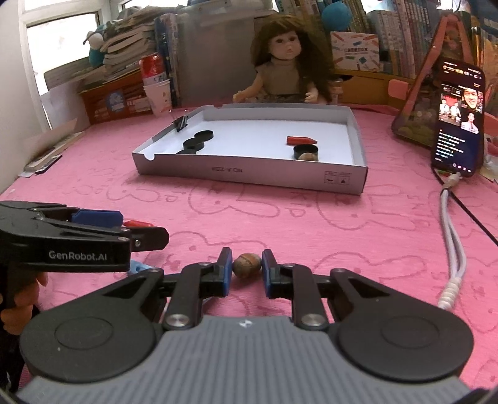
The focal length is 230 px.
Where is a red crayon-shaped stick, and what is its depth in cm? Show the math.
Location: (293, 140)
Endpoints: (286, 141), (317, 141)
Apparent span = 317 - 286 = 31 px
Actual span: about 4.5 cm
Depth = focal length * actual span / apparent span = 230 * 4.5 / 31 = 33.4 cm
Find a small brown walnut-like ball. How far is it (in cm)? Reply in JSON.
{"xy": [248, 264], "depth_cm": 14.9}
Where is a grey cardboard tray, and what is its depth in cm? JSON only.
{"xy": [260, 136], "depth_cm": 37.0}
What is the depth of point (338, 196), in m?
0.23
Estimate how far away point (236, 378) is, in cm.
3.7
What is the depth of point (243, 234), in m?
0.21
